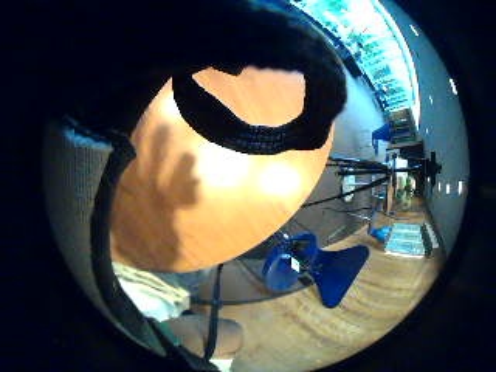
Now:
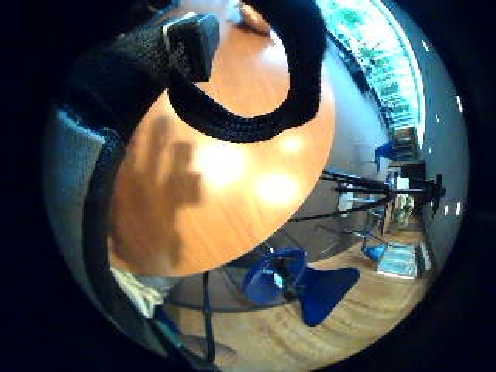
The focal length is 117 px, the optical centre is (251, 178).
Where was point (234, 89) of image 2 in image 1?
[254, 93]
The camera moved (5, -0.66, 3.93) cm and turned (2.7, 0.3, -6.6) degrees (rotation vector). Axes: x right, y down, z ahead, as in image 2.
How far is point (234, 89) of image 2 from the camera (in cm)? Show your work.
Match in image 1: (254, 93)
Lens distortion: too large to triangulate
Depth ≈ 15.8 cm
